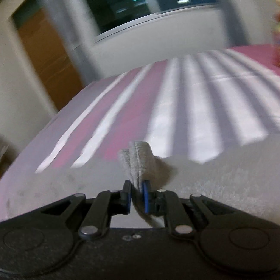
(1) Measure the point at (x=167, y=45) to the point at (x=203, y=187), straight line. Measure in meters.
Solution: 1.682 meters.
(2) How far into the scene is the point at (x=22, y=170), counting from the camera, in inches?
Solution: 19.1 inches.
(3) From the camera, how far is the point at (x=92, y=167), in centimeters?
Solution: 34.1 centimeters.
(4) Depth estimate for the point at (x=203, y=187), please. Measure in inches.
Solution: 7.9 inches.
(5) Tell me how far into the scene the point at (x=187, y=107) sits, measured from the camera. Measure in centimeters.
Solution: 39.8 centimeters.
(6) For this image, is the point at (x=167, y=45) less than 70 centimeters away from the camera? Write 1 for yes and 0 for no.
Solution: 0
